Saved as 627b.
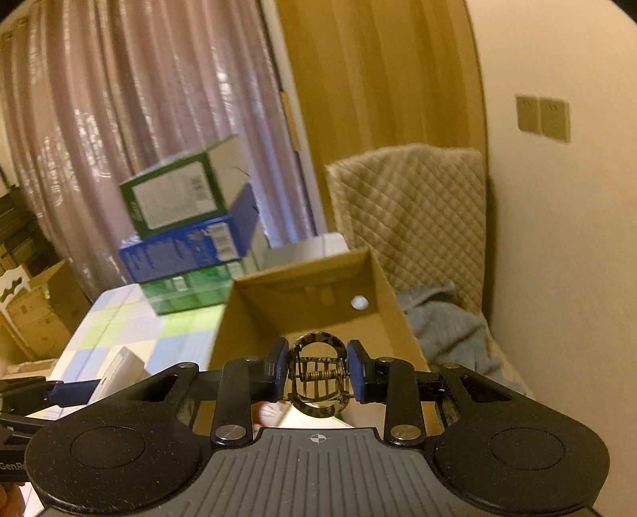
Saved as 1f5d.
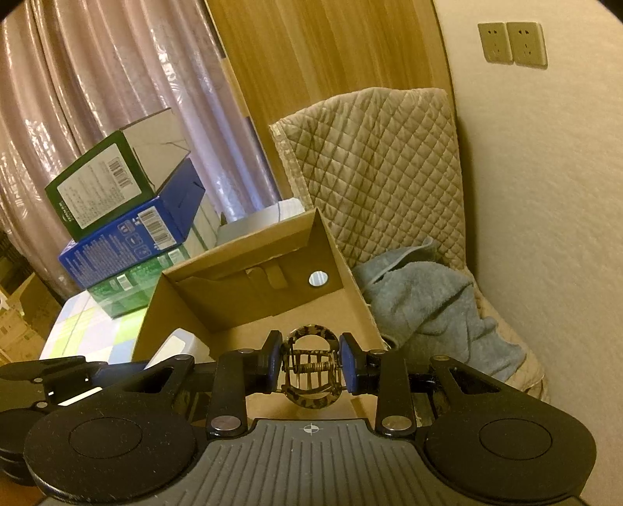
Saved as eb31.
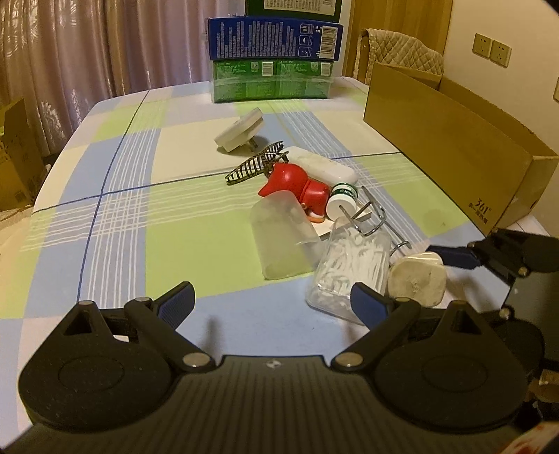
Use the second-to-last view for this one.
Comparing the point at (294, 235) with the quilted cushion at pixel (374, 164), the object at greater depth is the quilted cushion at pixel (374, 164).
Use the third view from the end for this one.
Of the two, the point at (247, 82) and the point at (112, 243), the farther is the point at (112, 243).
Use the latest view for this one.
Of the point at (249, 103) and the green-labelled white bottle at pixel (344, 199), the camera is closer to the green-labelled white bottle at pixel (344, 199).
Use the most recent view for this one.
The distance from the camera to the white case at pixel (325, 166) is 1 ft.
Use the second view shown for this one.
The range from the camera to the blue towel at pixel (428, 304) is 2 ft.
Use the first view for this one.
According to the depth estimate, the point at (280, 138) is 5 ft from the camera.
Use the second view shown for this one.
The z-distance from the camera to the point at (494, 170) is 2 ft.
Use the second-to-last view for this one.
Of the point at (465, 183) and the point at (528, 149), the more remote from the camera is the point at (465, 183).
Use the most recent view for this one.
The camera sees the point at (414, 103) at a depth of 1 ft.
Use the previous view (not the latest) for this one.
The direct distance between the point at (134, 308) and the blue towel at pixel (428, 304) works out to 2 ft.
